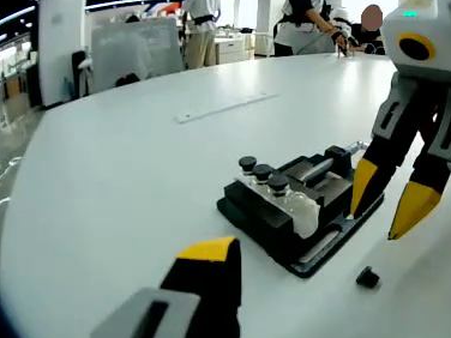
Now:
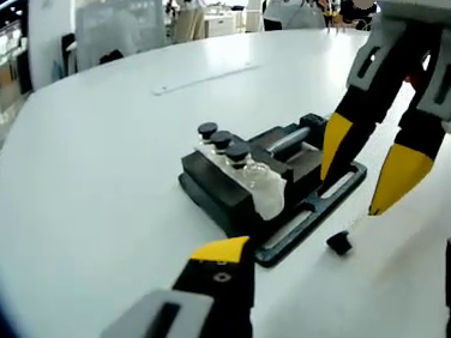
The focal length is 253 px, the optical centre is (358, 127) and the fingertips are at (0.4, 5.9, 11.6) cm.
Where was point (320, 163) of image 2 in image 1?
[347, 194]
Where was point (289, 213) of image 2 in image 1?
[321, 233]
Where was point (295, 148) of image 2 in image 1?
[321, 176]
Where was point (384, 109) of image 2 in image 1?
[402, 155]
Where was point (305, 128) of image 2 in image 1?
[329, 159]
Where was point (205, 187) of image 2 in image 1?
[247, 212]
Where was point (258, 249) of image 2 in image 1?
[296, 263]
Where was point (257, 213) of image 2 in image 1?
[296, 233]
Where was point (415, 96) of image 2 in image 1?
[426, 142]
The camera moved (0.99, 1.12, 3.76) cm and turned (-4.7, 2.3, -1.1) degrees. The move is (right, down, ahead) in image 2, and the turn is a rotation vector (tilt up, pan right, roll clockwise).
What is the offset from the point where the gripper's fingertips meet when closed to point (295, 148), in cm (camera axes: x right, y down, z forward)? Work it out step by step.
In image 1: (321, 176)
Lens distortion: too large to triangulate
Estimated depth ≈ 24.3 cm
Right of the camera = (x - centre x) · depth / focal length = (295 - 358) · 24.3 / 253 = -6.1 cm
Down from the camera = (y - centre y) · depth / focal length = (148 - 127) · 24.3 / 253 = 2.0 cm
Offset = (right, down, depth) - fingertips = (-6.1, 2.0, 24.3) - (0.4, 5.9, 11.6) = (-6.5, -3.9, 12.7) cm
Between the fingers? no
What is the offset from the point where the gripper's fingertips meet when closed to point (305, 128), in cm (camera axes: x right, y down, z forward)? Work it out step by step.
In image 1: (329, 159)
Lens distortion: too large to triangulate
Estimated depth ≈ 25.7 cm
Right of the camera = (x - centre x) · depth / focal length = (305 - 358) · 25.7 / 253 = -5.4 cm
Down from the camera = (y - centre y) · depth / focal length = (128 - 127) · 25.7 / 253 = 0.1 cm
Offset = (right, down, depth) - fingertips = (-5.4, 0.1, 25.7) - (0.4, 5.9, 11.6) = (-5.8, -5.8, 14.1) cm
Between the fingers? no
